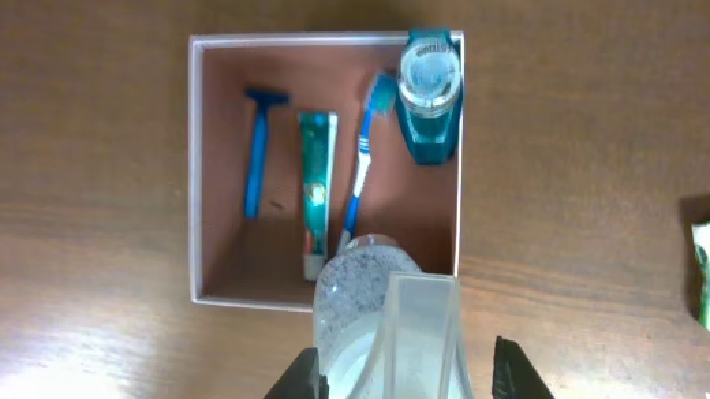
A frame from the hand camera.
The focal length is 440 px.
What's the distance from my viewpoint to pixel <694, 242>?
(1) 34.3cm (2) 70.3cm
(1)

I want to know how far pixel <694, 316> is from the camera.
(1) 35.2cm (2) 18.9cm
(1)

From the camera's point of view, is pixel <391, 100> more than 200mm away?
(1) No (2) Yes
(2)

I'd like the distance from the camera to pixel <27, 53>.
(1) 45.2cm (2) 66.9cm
(1)

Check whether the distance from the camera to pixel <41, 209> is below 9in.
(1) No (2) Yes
(1)

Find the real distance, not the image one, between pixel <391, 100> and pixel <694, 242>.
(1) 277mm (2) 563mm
(1)

